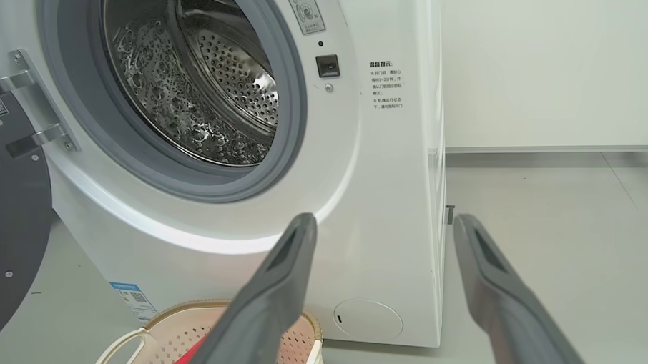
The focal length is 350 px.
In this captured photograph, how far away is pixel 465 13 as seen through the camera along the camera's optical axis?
74.9cm

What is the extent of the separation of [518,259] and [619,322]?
188mm

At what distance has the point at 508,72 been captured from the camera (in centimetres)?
78.7

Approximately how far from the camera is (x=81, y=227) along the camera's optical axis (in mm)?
565

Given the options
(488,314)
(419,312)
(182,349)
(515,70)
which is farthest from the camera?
(515,70)

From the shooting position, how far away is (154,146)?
52.4 centimetres

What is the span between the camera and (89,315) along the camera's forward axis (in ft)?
2.563

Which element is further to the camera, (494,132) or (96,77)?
(494,132)

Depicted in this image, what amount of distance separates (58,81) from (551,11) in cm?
84.9

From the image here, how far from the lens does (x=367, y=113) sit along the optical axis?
330 millimetres

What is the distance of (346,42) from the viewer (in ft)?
1.025

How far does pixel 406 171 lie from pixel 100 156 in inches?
15.71

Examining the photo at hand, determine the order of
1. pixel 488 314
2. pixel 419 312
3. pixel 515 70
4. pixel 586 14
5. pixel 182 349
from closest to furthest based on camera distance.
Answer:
pixel 488 314, pixel 419 312, pixel 182 349, pixel 586 14, pixel 515 70

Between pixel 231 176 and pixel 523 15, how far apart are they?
686 millimetres

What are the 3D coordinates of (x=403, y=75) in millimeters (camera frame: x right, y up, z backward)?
(68, 91, -302)

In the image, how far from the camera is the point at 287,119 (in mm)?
375

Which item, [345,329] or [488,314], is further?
[345,329]

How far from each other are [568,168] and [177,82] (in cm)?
94.5

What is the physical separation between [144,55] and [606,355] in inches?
33.44

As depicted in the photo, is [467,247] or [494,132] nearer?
[467,247]

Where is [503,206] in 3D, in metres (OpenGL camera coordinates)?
(0.422, -0.058, -0.791)

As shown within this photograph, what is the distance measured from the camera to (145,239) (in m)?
0.535

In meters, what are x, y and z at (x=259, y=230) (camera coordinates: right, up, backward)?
(-0.085, -0.065, -0.483)
